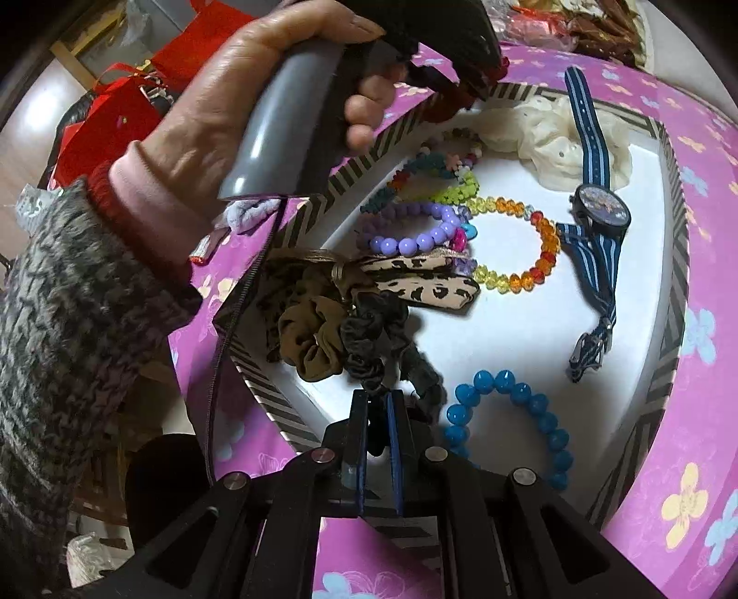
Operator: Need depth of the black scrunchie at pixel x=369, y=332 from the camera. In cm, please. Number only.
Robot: 12
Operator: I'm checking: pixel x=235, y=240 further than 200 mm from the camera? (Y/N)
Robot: Y
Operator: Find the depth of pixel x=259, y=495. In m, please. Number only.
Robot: 0.06
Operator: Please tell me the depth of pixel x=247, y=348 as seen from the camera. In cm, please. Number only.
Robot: 18
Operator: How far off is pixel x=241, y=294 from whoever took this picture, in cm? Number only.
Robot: 18
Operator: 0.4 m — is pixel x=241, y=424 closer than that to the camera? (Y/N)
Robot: Y
